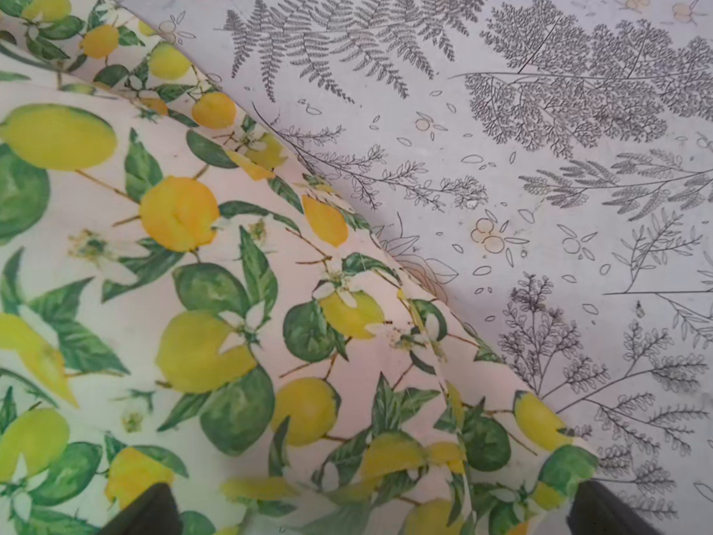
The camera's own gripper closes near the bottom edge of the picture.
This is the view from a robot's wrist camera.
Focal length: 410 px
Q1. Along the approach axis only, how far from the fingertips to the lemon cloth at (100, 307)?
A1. I'd say 1.2 in.

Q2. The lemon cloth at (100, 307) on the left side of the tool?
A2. Yes.

